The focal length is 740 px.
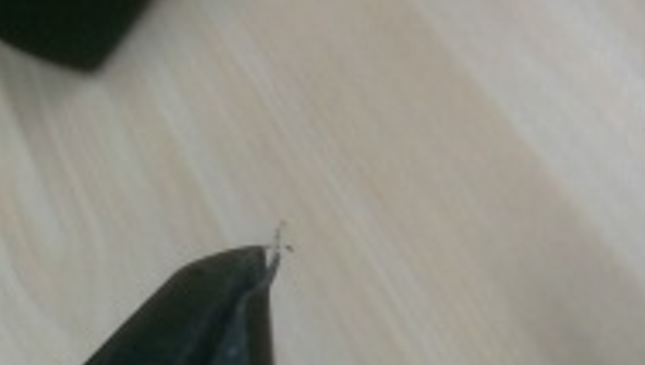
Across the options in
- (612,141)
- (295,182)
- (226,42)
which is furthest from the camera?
(226,42)

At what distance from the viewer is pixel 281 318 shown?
0.194m

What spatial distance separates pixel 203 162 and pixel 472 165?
3.21 inches

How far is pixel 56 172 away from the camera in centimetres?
24.9

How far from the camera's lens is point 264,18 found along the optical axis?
241 mm

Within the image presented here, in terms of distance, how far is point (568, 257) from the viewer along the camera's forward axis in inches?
6.64

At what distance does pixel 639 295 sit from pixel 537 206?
0.033 meters

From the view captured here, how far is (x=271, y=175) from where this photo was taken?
0.215 metres

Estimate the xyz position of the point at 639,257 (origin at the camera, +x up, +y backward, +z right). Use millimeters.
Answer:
(-17, -162, 73)

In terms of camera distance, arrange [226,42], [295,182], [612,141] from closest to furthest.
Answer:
[612,141]
[295,182]
[226,42]

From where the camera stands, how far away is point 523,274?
0.563 ft

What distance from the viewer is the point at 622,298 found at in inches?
6.28

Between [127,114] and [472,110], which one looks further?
[127,114]

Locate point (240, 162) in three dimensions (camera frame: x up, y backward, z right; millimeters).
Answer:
(5, -221, -22)

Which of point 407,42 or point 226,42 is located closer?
point 407,42

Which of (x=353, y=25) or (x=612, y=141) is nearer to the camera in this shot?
(x=612, y=141)

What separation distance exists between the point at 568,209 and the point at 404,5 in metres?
0.083

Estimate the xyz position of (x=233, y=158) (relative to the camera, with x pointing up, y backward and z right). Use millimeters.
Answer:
(6, -223, -24)

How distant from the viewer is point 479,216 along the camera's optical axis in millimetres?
183

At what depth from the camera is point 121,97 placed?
25.1 cm

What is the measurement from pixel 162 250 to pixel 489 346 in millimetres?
100

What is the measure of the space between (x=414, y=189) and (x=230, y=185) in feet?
0.183
